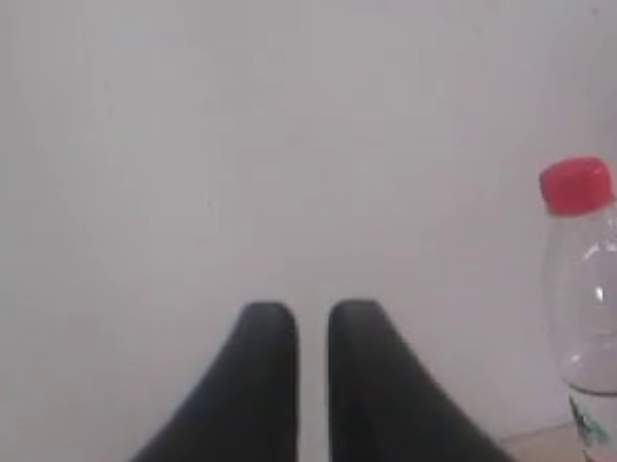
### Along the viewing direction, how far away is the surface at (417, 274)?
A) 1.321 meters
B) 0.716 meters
B)

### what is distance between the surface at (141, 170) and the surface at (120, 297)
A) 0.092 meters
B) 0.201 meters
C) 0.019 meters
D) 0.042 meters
A)

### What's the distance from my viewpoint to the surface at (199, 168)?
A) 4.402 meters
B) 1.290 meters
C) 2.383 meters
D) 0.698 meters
D)

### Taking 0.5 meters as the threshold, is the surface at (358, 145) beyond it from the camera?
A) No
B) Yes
B)

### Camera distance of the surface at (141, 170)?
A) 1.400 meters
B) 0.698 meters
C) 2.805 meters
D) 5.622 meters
B)

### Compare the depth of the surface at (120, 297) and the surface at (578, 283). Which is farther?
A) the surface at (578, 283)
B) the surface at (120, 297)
B)

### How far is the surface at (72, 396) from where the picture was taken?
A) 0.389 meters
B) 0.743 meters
B)

